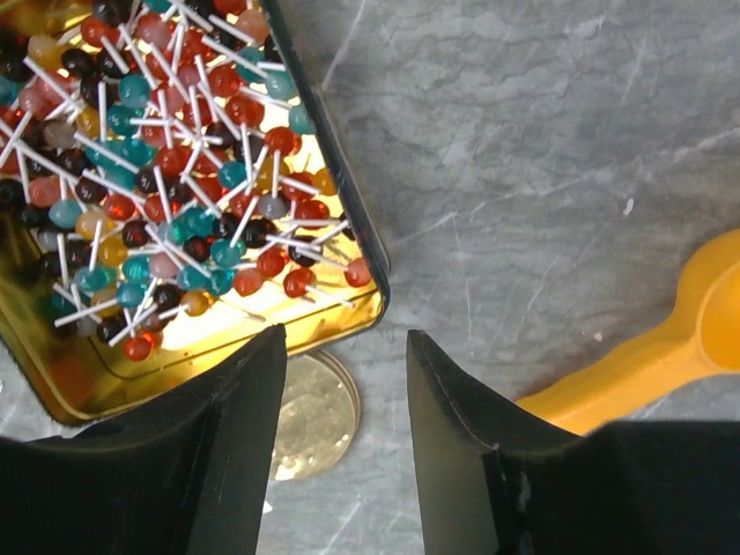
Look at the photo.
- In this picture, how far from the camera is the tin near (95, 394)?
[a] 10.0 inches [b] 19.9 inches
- a
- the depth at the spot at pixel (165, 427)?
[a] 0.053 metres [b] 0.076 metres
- b
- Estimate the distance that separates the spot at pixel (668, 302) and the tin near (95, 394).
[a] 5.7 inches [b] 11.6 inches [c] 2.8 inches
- b
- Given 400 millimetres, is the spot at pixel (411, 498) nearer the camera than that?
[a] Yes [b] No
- a
